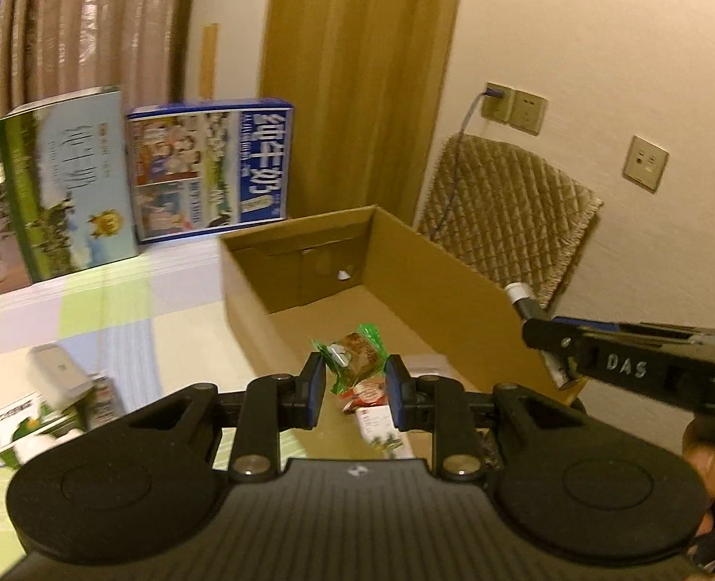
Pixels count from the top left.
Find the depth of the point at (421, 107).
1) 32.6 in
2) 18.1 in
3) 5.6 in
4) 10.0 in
1
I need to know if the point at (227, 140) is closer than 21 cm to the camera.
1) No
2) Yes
1
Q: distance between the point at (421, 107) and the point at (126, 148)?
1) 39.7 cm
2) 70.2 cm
2
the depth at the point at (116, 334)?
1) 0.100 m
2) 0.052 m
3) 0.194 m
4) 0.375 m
4
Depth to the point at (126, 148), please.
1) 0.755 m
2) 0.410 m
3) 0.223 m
2
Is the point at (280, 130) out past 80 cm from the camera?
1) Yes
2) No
2
